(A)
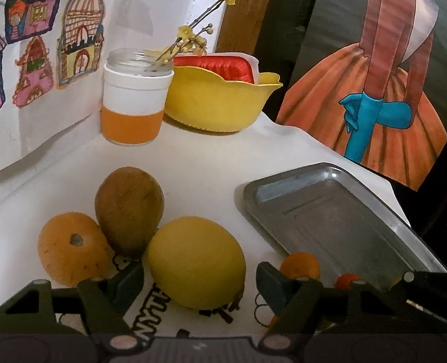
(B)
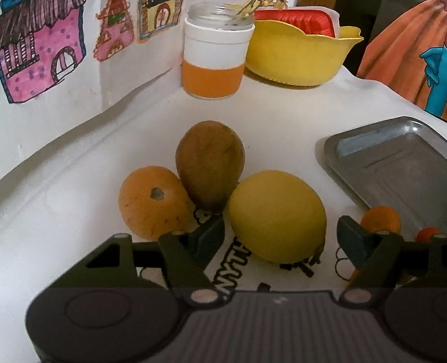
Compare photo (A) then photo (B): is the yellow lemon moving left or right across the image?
Right.
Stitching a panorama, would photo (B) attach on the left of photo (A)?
Yes.
